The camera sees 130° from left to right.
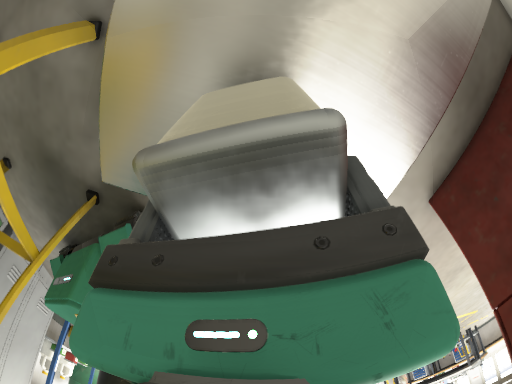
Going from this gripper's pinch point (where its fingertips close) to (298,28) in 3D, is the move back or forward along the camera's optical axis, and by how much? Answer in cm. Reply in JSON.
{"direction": "forward", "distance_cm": 3.4}

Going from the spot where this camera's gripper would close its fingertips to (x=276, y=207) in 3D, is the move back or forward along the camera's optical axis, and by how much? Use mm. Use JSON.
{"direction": "back", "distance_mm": 54}

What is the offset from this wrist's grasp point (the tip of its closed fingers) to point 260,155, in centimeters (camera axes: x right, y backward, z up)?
(0.3, 6.9, -0.7)

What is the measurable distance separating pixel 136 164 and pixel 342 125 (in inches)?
3.28

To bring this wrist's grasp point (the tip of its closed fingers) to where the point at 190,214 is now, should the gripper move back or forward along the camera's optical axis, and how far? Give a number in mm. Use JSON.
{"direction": "back", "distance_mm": 51}

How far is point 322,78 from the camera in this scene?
21.8 centimetres

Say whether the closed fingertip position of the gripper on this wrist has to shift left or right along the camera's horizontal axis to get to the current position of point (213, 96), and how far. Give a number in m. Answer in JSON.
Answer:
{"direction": "left", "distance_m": 0.030}

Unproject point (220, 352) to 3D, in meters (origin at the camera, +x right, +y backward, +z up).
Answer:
(-0.008, -0.039, -0.034)

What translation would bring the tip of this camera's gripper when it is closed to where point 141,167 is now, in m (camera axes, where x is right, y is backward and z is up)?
(-0.046, 0.066, -0.010)

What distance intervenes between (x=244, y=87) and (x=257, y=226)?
4.22 inches

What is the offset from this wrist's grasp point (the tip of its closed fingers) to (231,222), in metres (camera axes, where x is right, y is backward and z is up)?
(-0.010, 0.048, -0.035)

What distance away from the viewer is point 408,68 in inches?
7.82

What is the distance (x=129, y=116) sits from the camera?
24.2 centimetres

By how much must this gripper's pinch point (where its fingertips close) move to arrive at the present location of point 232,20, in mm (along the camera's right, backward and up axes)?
(-22, -30, 152)

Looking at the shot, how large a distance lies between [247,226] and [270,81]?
0.113 m

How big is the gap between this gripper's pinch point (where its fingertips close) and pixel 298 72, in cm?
13.3

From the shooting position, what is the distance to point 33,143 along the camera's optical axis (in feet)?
1.086

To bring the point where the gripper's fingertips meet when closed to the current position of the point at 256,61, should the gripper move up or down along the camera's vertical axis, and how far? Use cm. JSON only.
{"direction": "up", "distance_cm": 11.6}

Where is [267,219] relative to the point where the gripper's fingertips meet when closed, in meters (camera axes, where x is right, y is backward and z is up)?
(0.007, 0.049, -0.033)

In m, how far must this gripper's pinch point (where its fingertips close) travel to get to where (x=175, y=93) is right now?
0.149
